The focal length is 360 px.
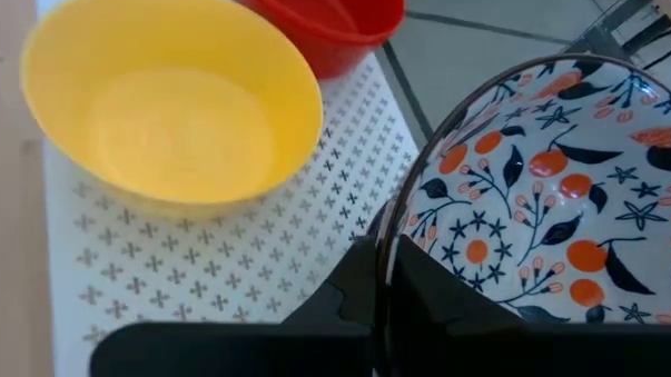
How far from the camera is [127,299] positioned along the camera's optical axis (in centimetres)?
15.1

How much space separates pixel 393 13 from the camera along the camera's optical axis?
249 mm

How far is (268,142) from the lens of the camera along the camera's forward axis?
0.20 metres

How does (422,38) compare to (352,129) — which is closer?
(352,129)

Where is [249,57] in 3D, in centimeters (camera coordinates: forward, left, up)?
(20.3, 4.8, 7.4)

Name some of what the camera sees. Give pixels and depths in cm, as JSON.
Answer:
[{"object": "white patterned glossy bowl", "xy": [562, 197], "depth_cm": 14.7}]

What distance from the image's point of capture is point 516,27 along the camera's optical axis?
2841 mm

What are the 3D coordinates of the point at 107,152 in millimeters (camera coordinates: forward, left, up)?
(170, 107, 17)

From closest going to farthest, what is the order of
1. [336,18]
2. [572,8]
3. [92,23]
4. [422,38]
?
[92,23] → [336,18] → [422,38] → [572,8]

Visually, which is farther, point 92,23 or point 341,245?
point 341,245

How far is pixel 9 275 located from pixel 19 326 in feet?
0.12

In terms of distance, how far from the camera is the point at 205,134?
19.7 centimetres

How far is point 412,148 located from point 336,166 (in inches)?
2.62

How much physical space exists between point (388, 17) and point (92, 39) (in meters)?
0.18

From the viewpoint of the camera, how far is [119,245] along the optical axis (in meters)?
0.16

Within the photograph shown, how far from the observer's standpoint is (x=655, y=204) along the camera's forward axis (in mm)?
135

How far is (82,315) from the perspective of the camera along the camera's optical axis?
14.2 centimetres

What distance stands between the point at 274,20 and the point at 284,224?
0.12 meters
